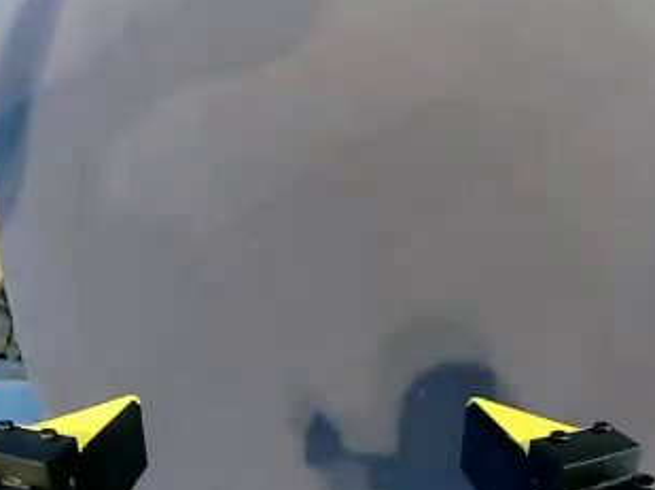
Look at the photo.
Q: the depth at the spot at pixel (547,416)? No need to be exact. Say it as you would aloud.
A: Two hundred thirty-three millimetres
Q: Estimate the real-world distance between the spot at pixel (37,232) and the spot at pixel (641,39). No need to be exact. Say it as you would aloud.
A: Five hundred sixty millimetres
Q: Between the spot at pixel (28,418) and the spot at pixel (391,474), what's closest to the camera?
A: The spot at pixel (391,474)
Q: Where along the depth axis is the spot at pixel (475,325), counting from the camera? No need to be exact. Say it as you would aloud.
A: Two hundred fifty-seven millimetres
Q: How much distance separates the camera from the spot at pixel (37,232)? No need to be exact. Say it as you would aloud.
A: Three hundred fifty-five millimetres
Q: Could you estimate how far the spot at pixel (634,463) is from the camera? No need to be exact. Say it as you would aloud.
A: Seventy-one millimetres
